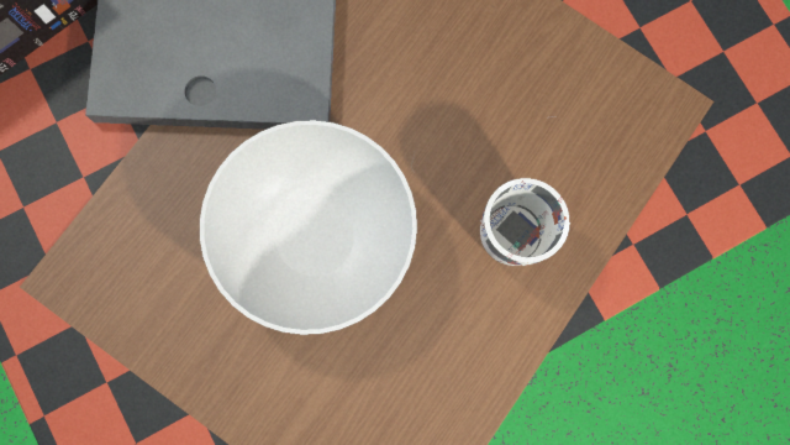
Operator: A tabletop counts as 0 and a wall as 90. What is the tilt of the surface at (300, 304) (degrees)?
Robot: 46 deg.
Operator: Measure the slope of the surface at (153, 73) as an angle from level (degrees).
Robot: 0 deg.
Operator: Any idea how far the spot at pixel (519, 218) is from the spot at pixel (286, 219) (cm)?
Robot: 18.5 cm.
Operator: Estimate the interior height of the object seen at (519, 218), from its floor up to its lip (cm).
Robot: 5.9 cm.
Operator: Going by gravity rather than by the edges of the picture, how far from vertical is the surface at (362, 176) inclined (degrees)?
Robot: 40 deg.
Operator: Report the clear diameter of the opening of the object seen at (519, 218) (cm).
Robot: 5.4 cm.
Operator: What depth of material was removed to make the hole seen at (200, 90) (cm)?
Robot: 0.6 cm.
